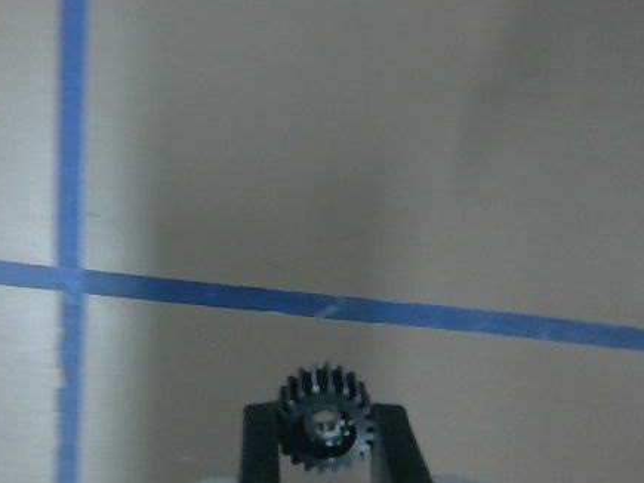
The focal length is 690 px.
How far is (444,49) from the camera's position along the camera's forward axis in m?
0.253

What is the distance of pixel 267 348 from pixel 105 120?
0.361 ft

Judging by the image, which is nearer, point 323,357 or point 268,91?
point 268,91

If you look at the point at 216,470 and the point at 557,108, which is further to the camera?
the point at 216,470

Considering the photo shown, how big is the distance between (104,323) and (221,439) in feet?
0.226

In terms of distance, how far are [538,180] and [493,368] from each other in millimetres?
78

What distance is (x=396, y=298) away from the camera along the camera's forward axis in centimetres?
27.7

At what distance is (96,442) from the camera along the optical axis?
285 millimetres

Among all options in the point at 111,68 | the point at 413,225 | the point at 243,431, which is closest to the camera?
the point at 243,431

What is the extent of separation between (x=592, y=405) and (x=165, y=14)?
0.758 feet

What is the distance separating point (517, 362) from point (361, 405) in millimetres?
144

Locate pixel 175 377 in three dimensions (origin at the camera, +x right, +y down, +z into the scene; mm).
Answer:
(-60, 55, 280)

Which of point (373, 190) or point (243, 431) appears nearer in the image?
point (243, 431)

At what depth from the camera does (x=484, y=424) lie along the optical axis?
295 mm

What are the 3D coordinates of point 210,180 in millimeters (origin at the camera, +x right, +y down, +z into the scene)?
(-42, -23, 259)

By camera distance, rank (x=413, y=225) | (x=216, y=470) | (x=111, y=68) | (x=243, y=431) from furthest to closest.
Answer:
(x=216, y=470) → (x=413, y=225) → (x=111, y=68) → (x=243, y=431)

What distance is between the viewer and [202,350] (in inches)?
10.92

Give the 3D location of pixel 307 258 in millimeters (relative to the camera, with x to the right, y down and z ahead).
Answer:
(-6, 7, 270)

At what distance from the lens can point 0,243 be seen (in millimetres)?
260

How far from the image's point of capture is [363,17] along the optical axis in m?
0.248

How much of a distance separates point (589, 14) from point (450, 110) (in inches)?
2.36

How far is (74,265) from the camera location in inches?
10.40

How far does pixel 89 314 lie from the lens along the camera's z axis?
0.270m
